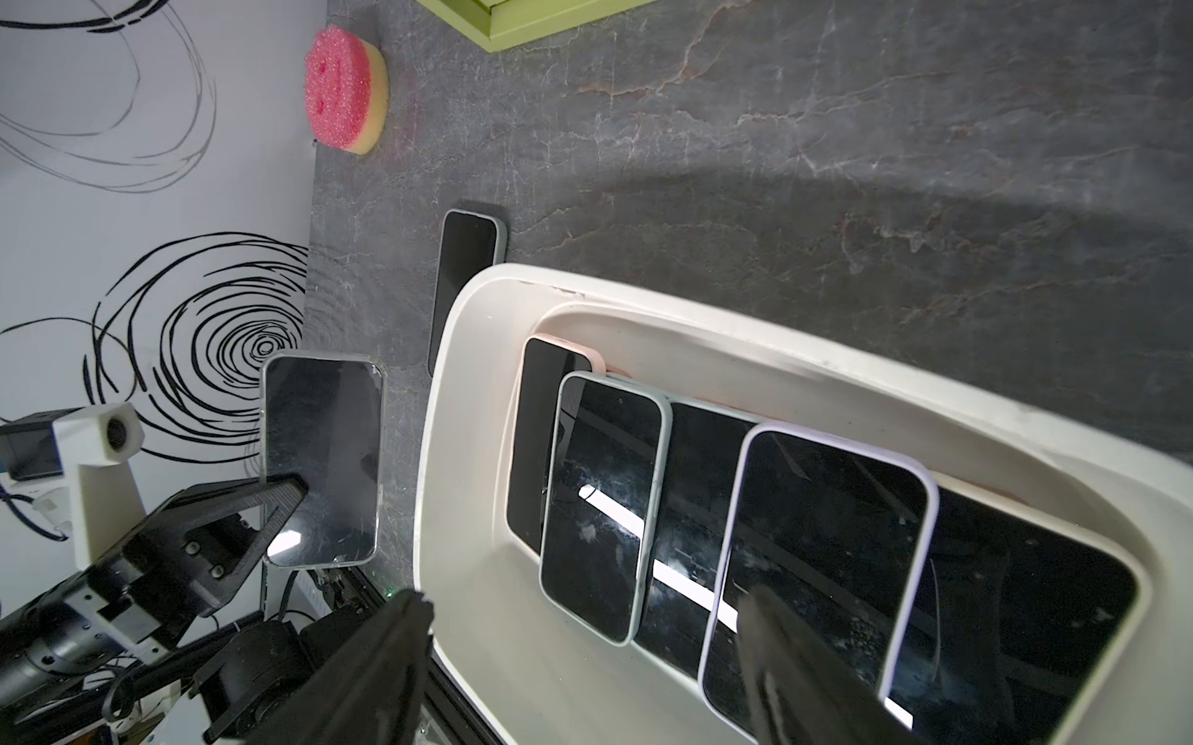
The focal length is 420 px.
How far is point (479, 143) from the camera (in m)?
0.357
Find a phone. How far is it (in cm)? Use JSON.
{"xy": [615, 417], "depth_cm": 24.0}
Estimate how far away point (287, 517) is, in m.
0.288
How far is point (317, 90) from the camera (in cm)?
42.7
